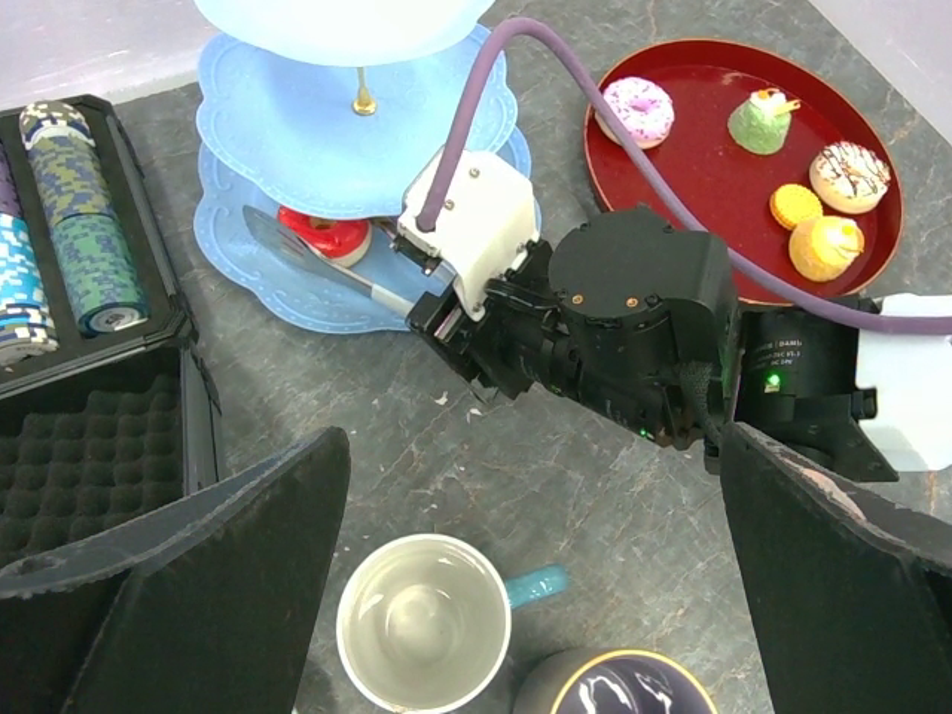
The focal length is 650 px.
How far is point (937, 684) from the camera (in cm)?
6.9
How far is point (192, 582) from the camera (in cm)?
8.1
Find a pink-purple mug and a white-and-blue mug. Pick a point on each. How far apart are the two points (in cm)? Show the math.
Pink-purple mug: at (613, 684), depth ≈ 31.1 cm
White-and-blue mug: at (423, 622), depth ≈ 39.4 cm
Difference in the image plane ≈ 10.8 cm
Depth difference = 39.4 − 31.1 = 8.3 cm
Straight-line distance = √(difference in the image plane² + depth difference²) = √(10.8² + 8.3²) = 13.6 cm
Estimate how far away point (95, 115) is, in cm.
44.9
